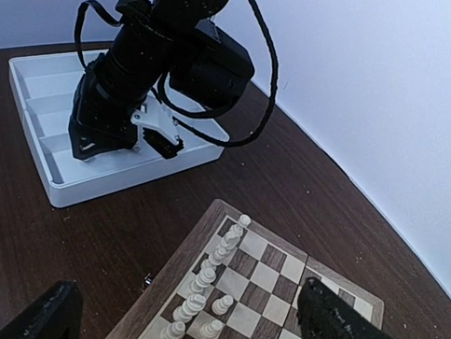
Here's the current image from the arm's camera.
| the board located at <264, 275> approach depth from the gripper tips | 170 millimetres |
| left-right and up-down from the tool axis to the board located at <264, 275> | right by 90 millimetres / down by 194 millimetres |
